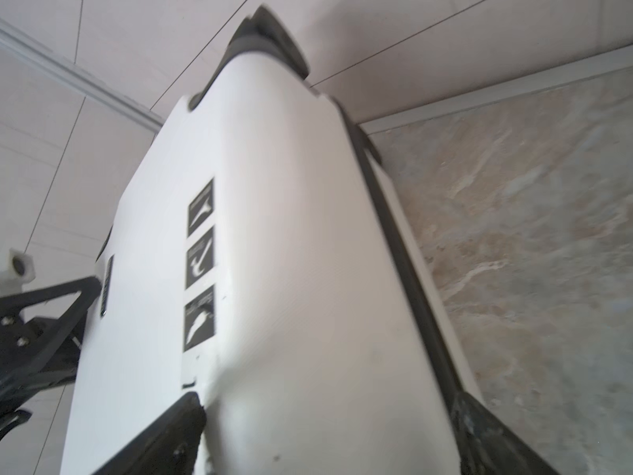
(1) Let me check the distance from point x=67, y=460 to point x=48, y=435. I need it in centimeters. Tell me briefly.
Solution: Around 58.7 centimetres, point to point.
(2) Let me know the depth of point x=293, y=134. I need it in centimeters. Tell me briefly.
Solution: Somewhere near 13.7 centimetres.
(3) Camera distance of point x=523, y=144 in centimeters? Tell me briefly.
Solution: 25.2 centimetres or so.
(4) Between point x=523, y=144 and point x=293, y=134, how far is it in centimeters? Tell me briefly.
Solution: Best guess: 23.8 centimetres.
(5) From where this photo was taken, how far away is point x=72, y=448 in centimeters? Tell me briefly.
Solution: I'd estimate 20.1 centimetres.
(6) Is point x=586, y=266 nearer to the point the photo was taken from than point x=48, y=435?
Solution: Yes
